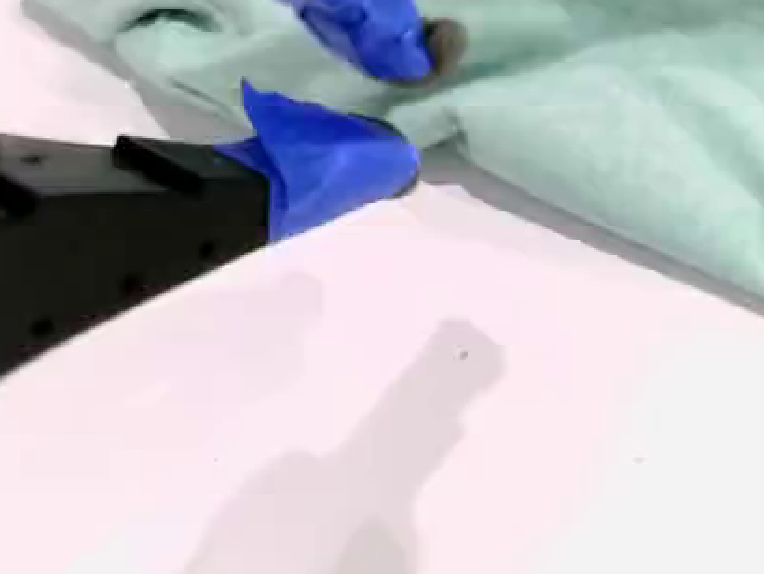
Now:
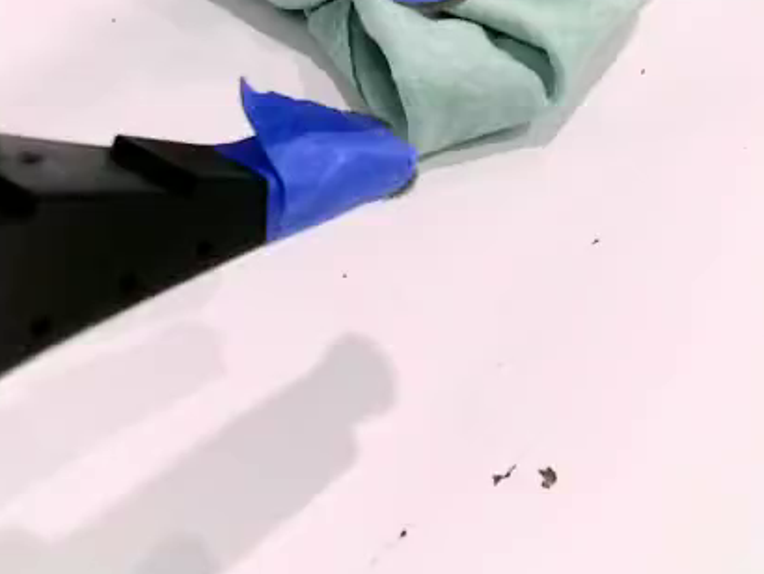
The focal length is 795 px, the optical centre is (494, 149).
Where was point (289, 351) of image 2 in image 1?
[209, 544]
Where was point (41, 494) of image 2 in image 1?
out of view
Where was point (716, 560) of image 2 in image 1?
out of view
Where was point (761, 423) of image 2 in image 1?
[655, 571]
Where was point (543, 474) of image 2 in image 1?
out of view
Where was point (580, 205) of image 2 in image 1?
[486, 322]
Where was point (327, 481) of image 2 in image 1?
out of view
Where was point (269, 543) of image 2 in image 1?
out of view
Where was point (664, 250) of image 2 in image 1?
[568, 367]
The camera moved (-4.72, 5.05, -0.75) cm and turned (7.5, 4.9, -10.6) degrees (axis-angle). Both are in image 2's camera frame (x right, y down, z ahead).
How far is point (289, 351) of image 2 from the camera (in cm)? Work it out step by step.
Match in image 1: (209, 544)
Lens distortion: too large to triangulate
Estimated depth ≈ 15.0 cm
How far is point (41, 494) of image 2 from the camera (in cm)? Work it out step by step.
Match in image 1: out of view, so can't triangulate
Estimated depth ≈ 12.8 cm
